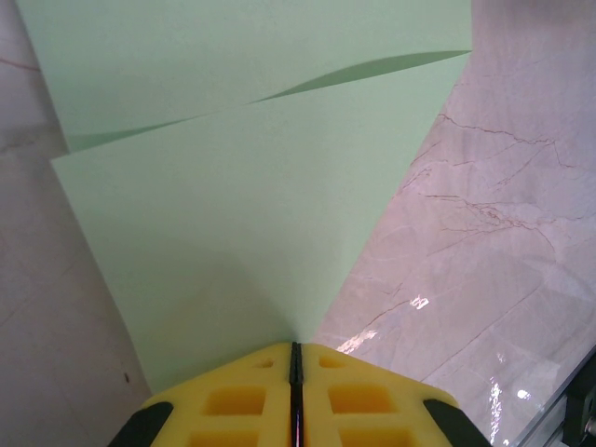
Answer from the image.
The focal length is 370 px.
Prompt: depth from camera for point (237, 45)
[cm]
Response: 6.8

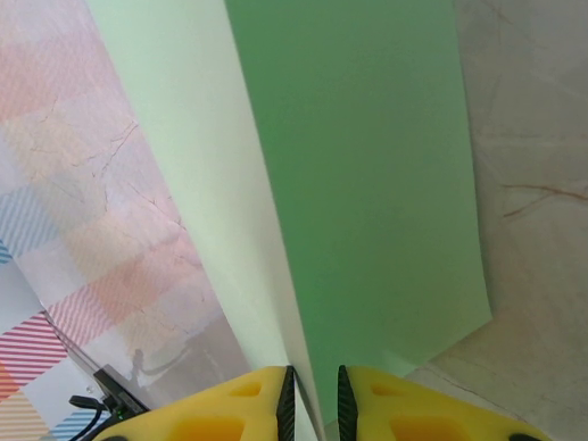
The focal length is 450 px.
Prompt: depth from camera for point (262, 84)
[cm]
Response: 6.0

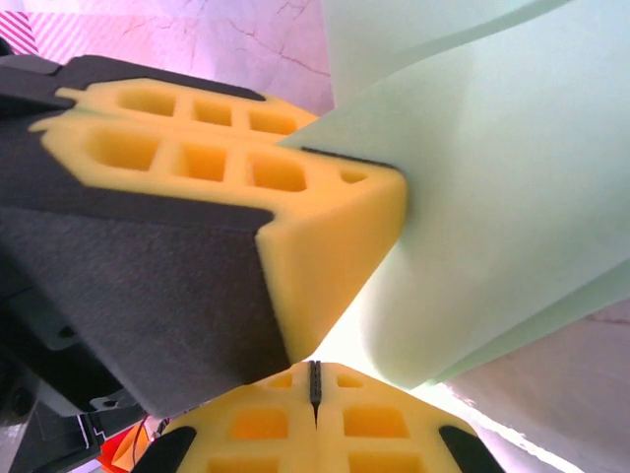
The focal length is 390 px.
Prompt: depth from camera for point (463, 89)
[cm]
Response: 6.7

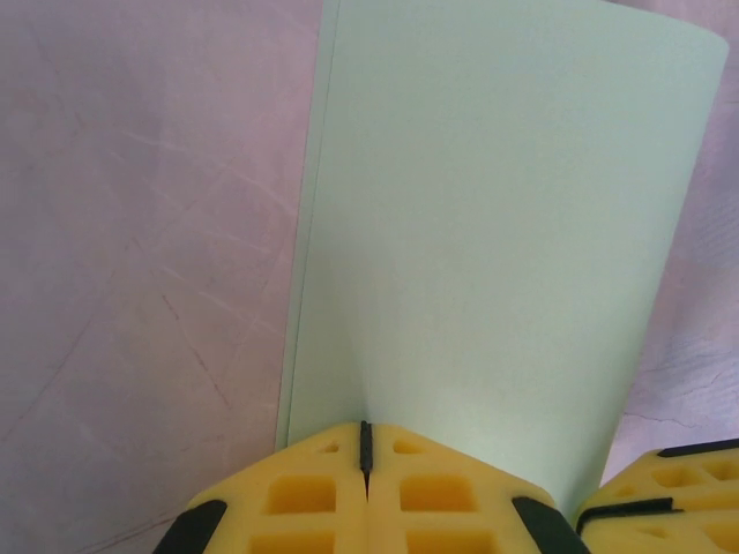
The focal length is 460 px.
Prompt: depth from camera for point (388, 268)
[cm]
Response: 8.6

